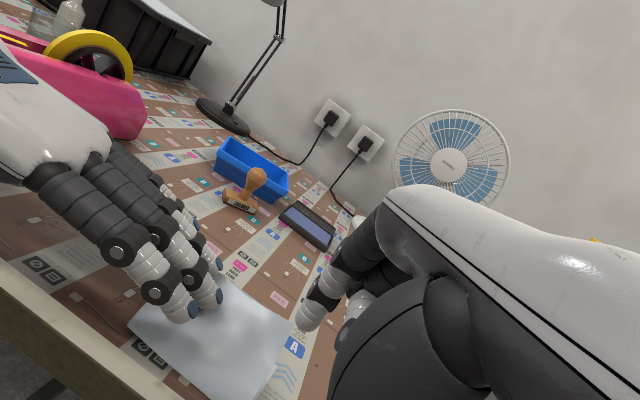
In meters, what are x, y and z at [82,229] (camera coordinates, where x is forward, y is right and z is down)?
(0.208, -0.147, 0.018)

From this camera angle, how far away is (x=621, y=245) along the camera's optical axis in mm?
1001

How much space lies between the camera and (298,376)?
0.332 m

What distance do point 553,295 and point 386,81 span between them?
3.384 feet

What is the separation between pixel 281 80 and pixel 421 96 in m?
0.439

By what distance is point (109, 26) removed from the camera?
79.8 cm

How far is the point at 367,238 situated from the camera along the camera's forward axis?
0.190 meters

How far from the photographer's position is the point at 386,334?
0.100m

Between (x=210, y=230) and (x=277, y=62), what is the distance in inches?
30.60

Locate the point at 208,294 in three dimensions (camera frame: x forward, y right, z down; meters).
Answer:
(0.268, -0.089, 0.075)

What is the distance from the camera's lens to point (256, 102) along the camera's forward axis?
3.613 ft

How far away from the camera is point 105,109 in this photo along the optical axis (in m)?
0.447

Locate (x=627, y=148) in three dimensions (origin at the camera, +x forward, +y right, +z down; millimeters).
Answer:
(949, 868, -145)

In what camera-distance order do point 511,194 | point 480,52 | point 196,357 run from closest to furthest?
point 196,357 → point 480,52 → point 511,194

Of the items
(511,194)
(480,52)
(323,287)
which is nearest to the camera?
(323,287)

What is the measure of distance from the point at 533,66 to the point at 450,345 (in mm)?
1109

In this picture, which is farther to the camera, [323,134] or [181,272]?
[323,134]

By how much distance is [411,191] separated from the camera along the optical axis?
0.500 feet

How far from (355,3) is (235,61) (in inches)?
16.20

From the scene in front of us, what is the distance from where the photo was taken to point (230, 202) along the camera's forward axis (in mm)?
538

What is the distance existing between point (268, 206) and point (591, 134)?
3.109ft

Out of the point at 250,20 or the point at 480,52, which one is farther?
the point at 250,20

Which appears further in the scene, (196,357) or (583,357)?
(196,357)
